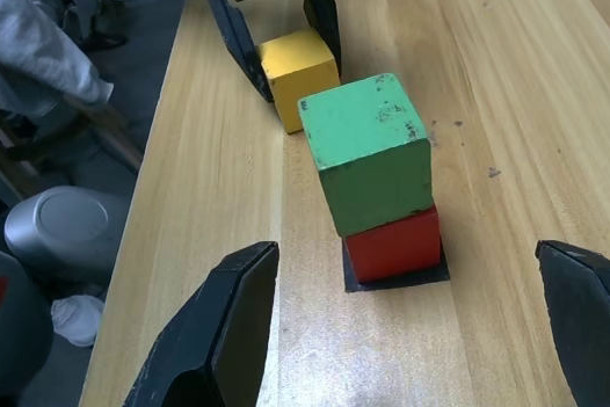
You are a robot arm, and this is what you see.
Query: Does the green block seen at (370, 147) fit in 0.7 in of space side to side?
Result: No
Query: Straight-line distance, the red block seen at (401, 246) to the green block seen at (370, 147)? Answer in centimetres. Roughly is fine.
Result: 6
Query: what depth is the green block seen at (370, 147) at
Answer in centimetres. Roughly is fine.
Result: 16
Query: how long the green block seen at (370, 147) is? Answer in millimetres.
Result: 55
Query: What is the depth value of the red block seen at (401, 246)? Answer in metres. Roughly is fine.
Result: 0.20
